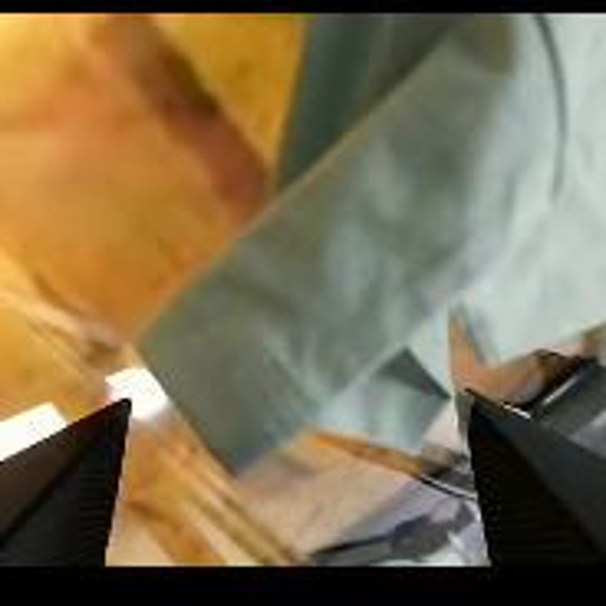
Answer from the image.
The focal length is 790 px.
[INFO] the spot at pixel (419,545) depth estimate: 411 mm
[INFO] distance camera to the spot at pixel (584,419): 499 mm
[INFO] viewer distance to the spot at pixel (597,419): 510 mm
